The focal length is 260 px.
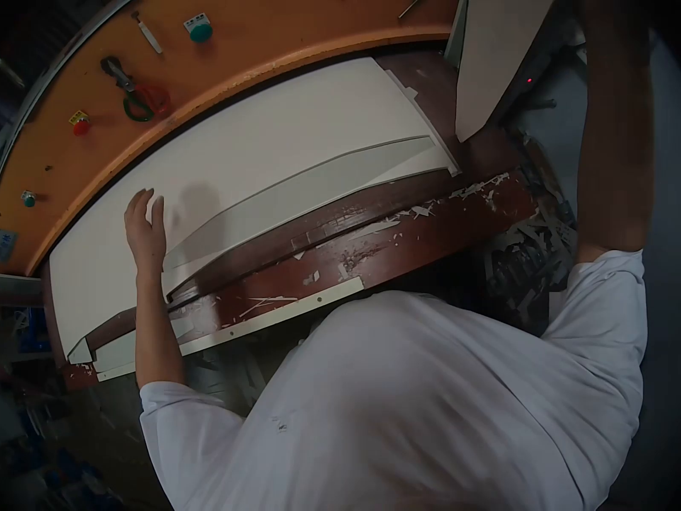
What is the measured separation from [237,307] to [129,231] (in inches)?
9.81

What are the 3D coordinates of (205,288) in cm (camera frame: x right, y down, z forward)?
(-25.5, 6.0, 44.7)

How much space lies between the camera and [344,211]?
1.443 ft

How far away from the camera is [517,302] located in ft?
2.573

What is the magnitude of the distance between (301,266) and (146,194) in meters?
0.315

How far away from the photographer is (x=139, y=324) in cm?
29.5

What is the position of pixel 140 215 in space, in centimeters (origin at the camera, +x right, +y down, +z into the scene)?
(-32.9, -7.0, 33.5)

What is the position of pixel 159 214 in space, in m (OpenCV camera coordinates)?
(-0.301, -0.072, 0.357)

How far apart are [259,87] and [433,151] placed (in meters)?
0.382

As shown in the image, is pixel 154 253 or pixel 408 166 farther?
pixel 408 166

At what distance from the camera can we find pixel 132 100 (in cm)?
32.1

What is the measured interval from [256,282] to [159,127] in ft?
1.345

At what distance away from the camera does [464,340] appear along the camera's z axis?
24.1 centimetres

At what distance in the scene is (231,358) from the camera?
139.0 cm

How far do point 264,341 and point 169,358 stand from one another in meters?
1.111

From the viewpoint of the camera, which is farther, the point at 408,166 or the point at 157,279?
the point at 408,166

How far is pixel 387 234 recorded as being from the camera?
0.459 meters

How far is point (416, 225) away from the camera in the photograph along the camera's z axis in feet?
1.497

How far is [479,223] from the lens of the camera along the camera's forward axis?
45.2 centimetres

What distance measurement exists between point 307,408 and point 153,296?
0.942ft
